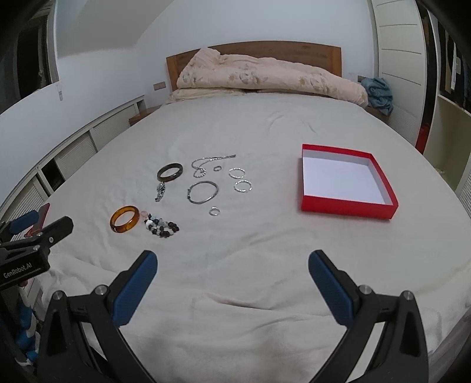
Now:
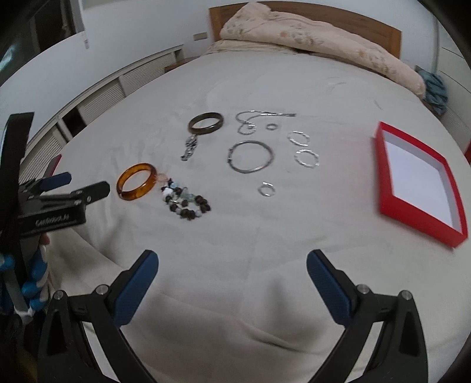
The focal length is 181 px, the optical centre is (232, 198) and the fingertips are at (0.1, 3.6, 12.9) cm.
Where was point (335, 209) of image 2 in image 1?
[264, 215]
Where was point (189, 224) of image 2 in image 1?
[166, 240]
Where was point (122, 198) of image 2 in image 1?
[116, 231]
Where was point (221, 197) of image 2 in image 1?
[185, 221]
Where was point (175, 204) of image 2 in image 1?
[155, 229]
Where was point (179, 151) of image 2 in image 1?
[153, 195]
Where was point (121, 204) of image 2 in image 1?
[116, 235]
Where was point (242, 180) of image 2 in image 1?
[198, 208]
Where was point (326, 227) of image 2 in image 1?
[257, 228]
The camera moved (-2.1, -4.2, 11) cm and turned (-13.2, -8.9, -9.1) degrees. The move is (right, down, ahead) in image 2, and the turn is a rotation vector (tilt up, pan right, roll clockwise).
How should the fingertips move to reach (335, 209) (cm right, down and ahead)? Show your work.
In image 1: (264, 215)
Lens distortion: too large to triangulate
Depth by eye ≈ 19.4 cm
Right of the camera ≈ 12.5 cm
Down from the camera ≈ 1.3 cm
Offset = (right, down, depth) - fingertips = (12.5, 1.3, 19.4) - (0.1, 3.6, 12.9) = (12.4, -2.3, 6.5) cm
Between the fingers? no
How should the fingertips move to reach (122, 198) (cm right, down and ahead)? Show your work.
In image 1: (116, 231)
Lens distortion: too large to triangulate
Depth by eye ≈ 24.5 cm
Right of the camera ≈ -17.1 cm
Down from the camera ≈ 0.0 cm
Offset = (right, down, depth) - fingertips = (-17.1, 0.0, 24.5) - (0.1, 3.6, 12.9) = (-17.2, -3.6, 11.6) cm
Between the fingers? no
